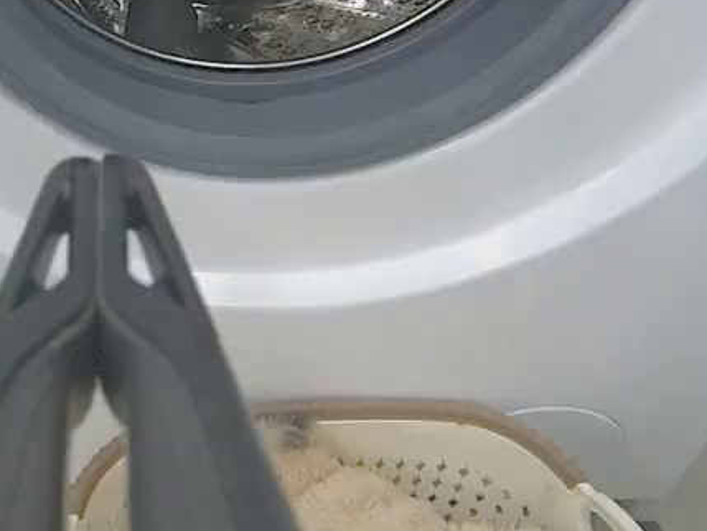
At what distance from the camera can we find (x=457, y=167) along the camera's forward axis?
0.44 m

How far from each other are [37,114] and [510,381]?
32.6cm

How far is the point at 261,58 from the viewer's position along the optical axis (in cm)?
45.6

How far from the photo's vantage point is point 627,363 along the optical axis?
54.2 cm

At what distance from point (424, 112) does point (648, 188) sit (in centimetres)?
11.6

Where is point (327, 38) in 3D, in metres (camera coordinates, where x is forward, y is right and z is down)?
(0.450, -0.014, -0.125)

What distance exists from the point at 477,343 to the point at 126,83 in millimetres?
252

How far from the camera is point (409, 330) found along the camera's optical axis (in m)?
0.50

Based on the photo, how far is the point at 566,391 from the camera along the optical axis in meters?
0.56

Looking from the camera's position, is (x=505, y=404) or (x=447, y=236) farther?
(x=505, y=404)

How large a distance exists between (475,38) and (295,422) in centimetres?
25.5

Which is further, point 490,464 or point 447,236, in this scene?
point 490,464

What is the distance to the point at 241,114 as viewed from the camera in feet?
1.41

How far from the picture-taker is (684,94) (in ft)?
1.39

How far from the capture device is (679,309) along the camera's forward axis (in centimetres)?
51.1

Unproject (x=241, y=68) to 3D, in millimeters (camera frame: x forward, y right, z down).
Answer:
(457, -63, -112)

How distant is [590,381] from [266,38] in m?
0.28

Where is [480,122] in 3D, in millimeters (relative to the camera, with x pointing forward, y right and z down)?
(422, 60, -70)

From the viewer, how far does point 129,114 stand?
0.39 m
